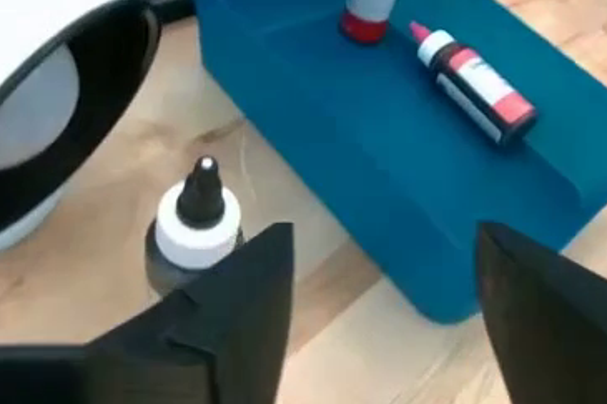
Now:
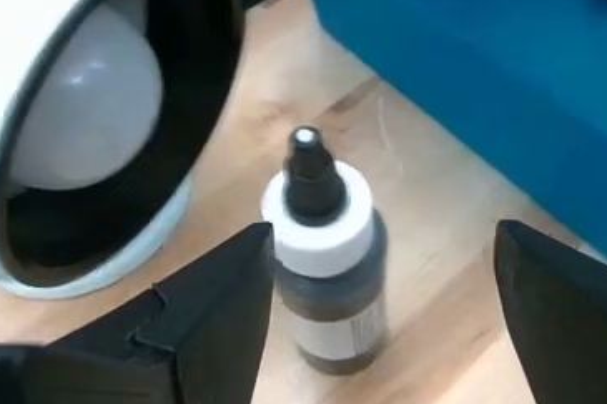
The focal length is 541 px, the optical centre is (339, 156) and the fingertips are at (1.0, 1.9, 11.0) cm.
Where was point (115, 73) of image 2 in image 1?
[49, 89]
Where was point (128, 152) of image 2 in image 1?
[36, 150]
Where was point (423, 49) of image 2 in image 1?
[288, 107]
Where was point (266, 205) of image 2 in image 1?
[162, 208]
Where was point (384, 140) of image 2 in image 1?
[243, 171]
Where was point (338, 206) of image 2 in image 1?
[217, 218]
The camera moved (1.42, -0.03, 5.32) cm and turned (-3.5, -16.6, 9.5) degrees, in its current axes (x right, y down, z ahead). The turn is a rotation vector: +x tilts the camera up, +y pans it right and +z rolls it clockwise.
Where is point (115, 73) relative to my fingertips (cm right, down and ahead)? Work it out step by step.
Same point in image 1: (49, 89)
Lens distortion: small
Corrected for the turn = (49, 89) rotated by (3.5, 16.6, -9.5) degrees = (218, 96)
Shift in x = 218 − 115 = 103 px
Pixels from centre = 218 − 339 = -121 px
Depth = (focal length × move right − pixels from centre × move ahead) / shift = (541 × 1.42 − (-121) × 5.32) / 103 = (768.22 − (-643.72)) / 103 = 1411.94 / 103 = 13.7 cm
Right of the camera = (x − centre x) × depth / focal length = (115 − 339) × 13.7 / 541 = -5.7 cm
Down from the camera = (y − centre y) × depth / focal length = (73 − 156) × 13.7 / 541 = -2.1 cm
From the fingertips = (right, down, depth) − fingertips = (-5.7, -2.1, 13.7) − (1.0, 1.9, 11.0) = (-6.7, -4.0, 2.7) cm
Between the fingers? no
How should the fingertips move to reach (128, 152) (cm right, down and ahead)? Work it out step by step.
Same point in image 1: (36, 150)
Lens distortion: small
Corrected for the turn = (36, 150) rotated by (3.5, 16.6, -9.5) degrees = (217, 152)
Shift in x = 217 − 128 = 89 px
Pixels from centre = 217 − 339 = -122 px
Depth = (focal length × move right − pixels from centre × move ahead) / shift = (541 × 1.42 − (-122) × 5.32) / 89 = (768.22 − (-649.04)) / 89 = 1417.26 / 89 = 15.9 cm
Right of the camera = (x − centre x) × depth / focal length = (128 − 339) × 15.9 / 541 = -6.2 cm
Down from the camera = (y − centre y) × depth / focal length = (152 − 156) × 15.9 / 541 = -0.1 cm
From the fingertips = (right, down, depth) − fingertips = (-6.2, -0.1, 15.9) − (1.0, 1.9, 11.0) = (-7.2, -2.0, 4.9) cm
Between the fingers? no
